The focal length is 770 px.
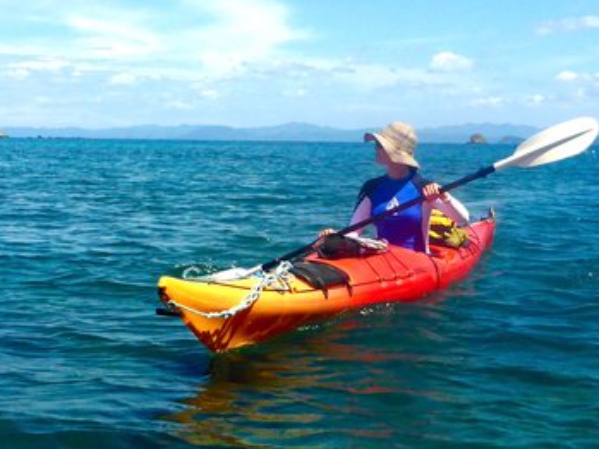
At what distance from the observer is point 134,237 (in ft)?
54.9

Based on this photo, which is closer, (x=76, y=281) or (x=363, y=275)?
(x=363, y=275)

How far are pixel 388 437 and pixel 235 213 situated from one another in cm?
1621

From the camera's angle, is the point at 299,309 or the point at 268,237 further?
the point at 268,237

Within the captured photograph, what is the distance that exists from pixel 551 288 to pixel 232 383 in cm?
658

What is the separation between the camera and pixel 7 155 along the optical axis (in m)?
76.8

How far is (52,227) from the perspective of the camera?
1812 centimetres

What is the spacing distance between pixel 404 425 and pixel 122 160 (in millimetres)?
66284

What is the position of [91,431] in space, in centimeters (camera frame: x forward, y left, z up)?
(607, 160, -159)

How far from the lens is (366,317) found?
9.93 metres

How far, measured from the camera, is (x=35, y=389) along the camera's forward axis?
22.8ft

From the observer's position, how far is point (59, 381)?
7.25 metres

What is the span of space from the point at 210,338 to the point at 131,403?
1275 millimetres

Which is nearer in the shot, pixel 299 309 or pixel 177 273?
pixel 299 309

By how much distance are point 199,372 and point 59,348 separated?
1.71 meters

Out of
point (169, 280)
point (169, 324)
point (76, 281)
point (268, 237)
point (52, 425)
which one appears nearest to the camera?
point (52, 425)

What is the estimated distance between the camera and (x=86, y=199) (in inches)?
1027

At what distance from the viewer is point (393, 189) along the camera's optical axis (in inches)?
407

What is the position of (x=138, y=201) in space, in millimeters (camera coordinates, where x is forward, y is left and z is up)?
(25815, 5417, 784)

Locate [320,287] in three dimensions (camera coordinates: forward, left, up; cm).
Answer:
(881, -23, -70)

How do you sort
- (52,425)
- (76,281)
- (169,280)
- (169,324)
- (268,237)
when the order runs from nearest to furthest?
1. (52,425)
2. (169,280)
3. (169,324)
4. (76,281)
5. (268,237)

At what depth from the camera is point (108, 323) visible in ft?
31.2

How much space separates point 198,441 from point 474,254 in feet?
27.7
